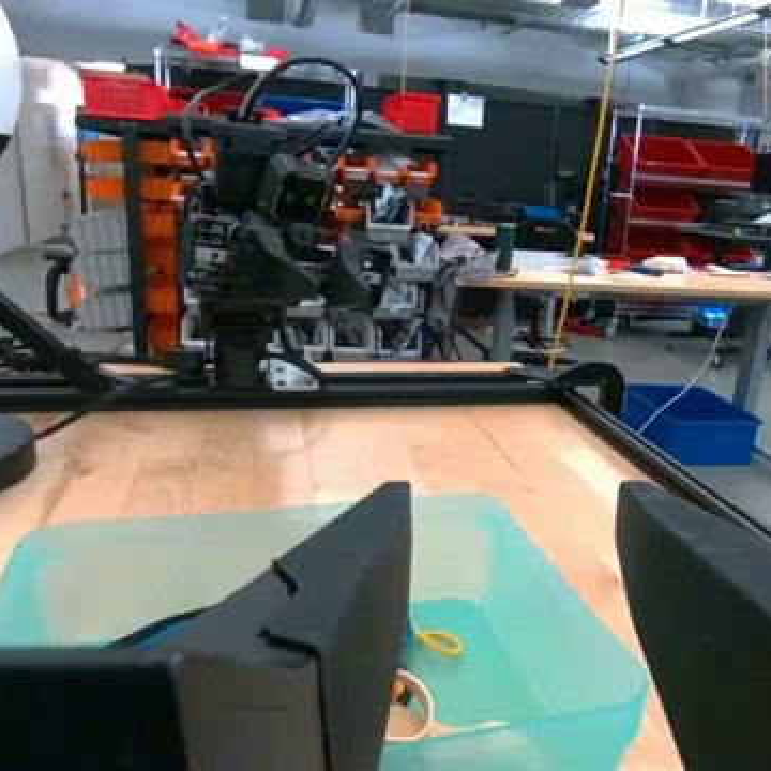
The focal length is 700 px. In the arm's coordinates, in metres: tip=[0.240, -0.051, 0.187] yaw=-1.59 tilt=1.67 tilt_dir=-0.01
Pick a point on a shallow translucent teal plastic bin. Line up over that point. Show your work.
Shallow translucent teal plastic bin: at (101, 577)
Spot straight below the gripper: below the image
Gap right in the image ≈ -0.182 m
Gap up in the image ≈ 0.222 m
Image right, in the arm's axes = (cos(yaw), sin(yaw)) = (cos(-1.59), sin(-1.59)) = (-0.019, -1.000)
Image up, in the arm's axes = (-sin(yaw), cos(yaw)) = (1.000, -0.019)
Move = gap right × image right + gap up × image up = -0.182 × (-0.019, -1.000) + 0.222 × (1.000, -0.019) = (0.225, 0.178) m
Goal = tip + move = (0.240, -0.051) + (0.225, 0.178) = (0.465, 0.127) m
Length of the move = √(0.225² + 0.178²) = 0.287 m
Lined up before moving (within 0.02 m)? 0.287 ≥ 0.02, so no
